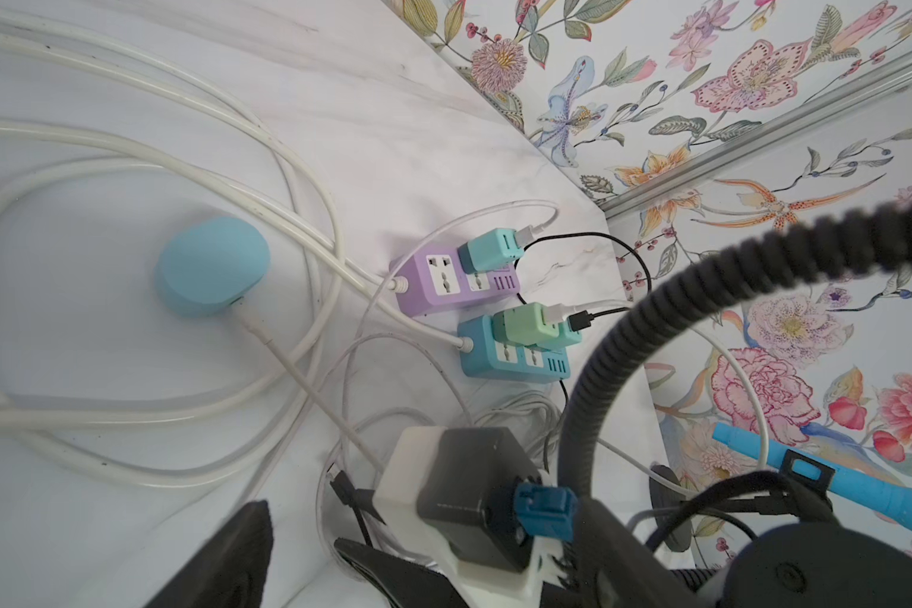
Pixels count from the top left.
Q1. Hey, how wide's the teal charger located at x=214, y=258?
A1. 1.7 inches

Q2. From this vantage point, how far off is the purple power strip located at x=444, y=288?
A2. 13.3 inches

